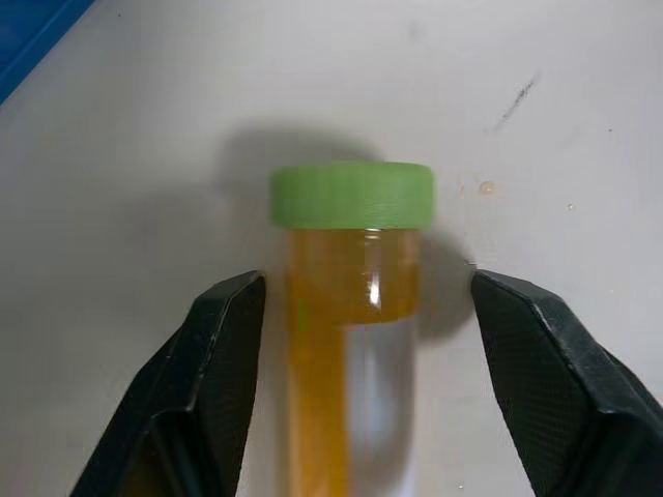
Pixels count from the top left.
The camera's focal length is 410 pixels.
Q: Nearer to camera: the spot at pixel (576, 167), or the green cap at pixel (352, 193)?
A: Of the spot at pixel (576, 167) and the green cap at pixel (352, 193), nearest the camera position is the green cap at pixel (352, 193).
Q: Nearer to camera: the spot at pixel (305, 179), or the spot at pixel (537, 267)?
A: Of the spot at pixel (305, 179) and the spot at pixel (537, 267), nearest the camera position is the spot at pixel (305, 179).
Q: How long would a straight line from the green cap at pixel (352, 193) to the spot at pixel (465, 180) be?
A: A straight line from the green cap at pixel (352, 193) to the spot at pixel (465, 180) would be 3.7 cm long.
